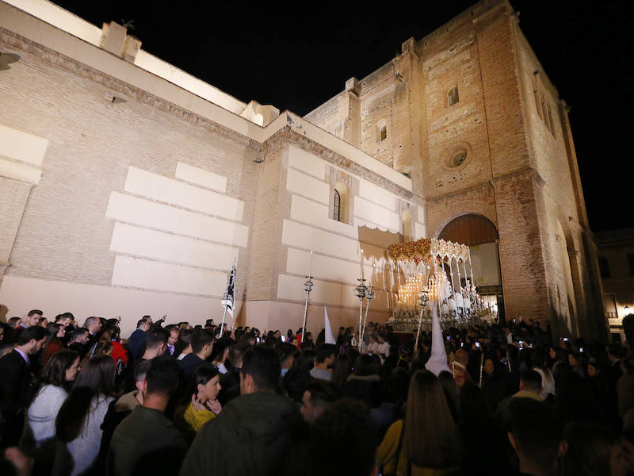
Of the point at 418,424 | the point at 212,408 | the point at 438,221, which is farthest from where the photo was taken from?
the point at 438,221

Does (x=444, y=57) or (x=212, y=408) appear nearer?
(x=212, y=408)

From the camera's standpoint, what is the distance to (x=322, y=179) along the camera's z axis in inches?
577

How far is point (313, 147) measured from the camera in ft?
47.6

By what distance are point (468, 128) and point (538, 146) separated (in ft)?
11.7

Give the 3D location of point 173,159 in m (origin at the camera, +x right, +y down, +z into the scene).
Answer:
(-5.14, -2.81, 12.30)

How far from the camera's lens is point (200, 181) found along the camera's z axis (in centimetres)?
1272

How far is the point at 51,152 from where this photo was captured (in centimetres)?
999

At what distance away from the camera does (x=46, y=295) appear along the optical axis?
9.25m

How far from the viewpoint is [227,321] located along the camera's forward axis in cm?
1228

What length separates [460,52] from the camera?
19.7 metres

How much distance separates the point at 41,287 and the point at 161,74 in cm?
1104

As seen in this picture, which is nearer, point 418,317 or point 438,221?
point 418,317

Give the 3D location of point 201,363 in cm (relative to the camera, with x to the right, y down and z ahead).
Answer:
(-131, 143, 389)

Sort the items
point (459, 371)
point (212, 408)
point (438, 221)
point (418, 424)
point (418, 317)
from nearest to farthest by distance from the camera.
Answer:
point (418, 424)
point (212, 408)
point (459, 371)
point (418, 317)
point (438, 221)

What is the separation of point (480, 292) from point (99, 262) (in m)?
17.0

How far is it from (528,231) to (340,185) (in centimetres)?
852

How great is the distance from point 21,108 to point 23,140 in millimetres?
990

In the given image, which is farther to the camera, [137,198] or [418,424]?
[137,198]

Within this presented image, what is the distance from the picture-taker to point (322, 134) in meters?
15.3

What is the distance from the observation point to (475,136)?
17948 mm

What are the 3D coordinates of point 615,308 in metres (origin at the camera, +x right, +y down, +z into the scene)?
(24.81, 5.82, 27.70)

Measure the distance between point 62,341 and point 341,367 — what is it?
4.71 metres
